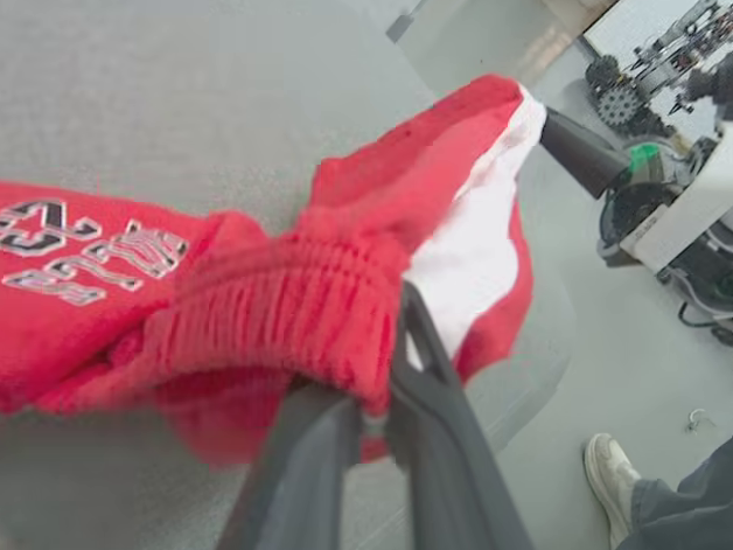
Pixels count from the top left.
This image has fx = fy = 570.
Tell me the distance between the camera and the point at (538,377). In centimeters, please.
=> The depth is 50 cm.
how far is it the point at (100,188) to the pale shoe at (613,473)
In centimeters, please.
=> It comes to 102 cm.
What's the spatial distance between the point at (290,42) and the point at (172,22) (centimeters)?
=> Straight line: 12 cm.
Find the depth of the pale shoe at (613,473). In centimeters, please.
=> Roughly 102 cm from the viewpoint.
